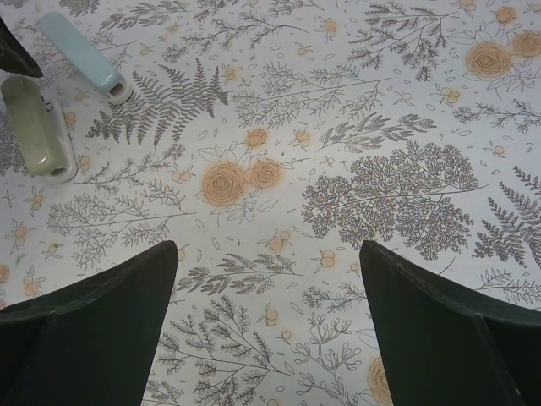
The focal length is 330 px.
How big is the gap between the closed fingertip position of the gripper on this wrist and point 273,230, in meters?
0.15

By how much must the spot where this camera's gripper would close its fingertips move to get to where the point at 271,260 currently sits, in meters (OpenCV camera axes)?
(0.002, 0.028, 0.144)

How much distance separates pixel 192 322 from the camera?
288 millimetres

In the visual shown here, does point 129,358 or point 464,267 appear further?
point 464,267

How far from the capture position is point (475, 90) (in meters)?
0.31

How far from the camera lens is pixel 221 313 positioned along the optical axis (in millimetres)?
287

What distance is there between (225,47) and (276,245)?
0.22 metres

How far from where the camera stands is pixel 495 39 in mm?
319

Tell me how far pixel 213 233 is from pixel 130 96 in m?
0.18

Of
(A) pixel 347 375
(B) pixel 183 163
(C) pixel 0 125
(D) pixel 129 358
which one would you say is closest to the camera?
(D) pixel 129 358

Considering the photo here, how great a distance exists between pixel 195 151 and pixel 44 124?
14.6cm

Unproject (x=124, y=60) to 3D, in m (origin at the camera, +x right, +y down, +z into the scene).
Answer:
(-0.165, -0.165, 0.372)

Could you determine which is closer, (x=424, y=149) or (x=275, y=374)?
(x=275, y=374)

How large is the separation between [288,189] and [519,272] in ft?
0.66

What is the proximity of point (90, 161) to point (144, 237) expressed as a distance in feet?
0.34

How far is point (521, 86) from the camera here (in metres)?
0.30

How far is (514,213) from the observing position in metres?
0.28

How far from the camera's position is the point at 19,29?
406 mm

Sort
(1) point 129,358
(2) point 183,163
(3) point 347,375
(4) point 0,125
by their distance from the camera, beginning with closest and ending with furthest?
(1) point 129,358, (3) point 347,375, (2) point 183,163, (4) point 0,125

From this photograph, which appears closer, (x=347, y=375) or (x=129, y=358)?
(x=129, y=358)

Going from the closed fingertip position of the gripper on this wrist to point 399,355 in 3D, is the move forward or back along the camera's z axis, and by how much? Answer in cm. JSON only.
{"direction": "back", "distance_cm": 4.5}

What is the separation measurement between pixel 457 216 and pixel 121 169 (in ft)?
1.05

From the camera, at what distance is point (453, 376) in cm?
7.3

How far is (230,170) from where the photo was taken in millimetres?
320

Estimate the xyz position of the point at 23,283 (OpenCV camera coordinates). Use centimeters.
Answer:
(-24.0, 7.5, 31.8)

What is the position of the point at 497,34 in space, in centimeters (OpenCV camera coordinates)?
(22.1, -16.8, 32.1)

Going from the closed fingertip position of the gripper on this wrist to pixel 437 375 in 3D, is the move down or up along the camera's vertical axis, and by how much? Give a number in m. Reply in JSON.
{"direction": "down", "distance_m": 0.022}
